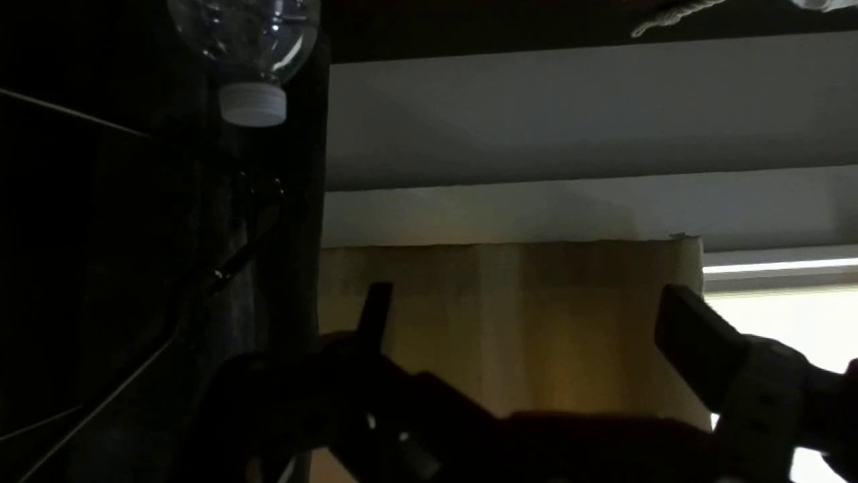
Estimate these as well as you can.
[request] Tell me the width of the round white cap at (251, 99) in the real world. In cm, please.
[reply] 2.7cm
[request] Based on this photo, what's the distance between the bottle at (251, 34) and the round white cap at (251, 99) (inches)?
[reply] 1.1in
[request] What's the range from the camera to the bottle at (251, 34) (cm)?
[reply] 21.1cm
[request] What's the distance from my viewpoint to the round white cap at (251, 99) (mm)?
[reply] 211mm
